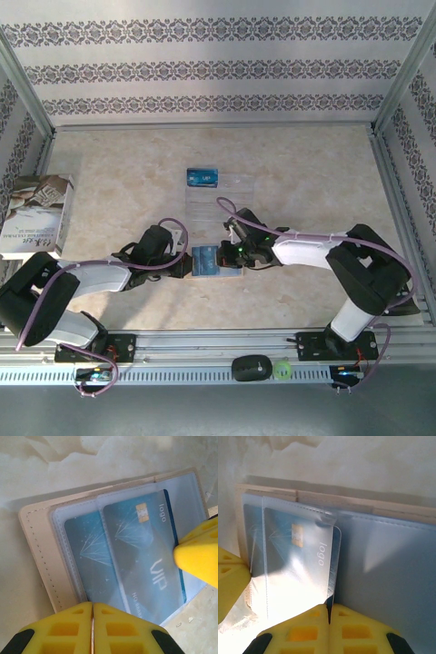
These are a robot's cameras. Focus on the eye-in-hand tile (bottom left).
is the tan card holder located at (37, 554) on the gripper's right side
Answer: No
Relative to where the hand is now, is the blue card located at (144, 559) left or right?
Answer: Right
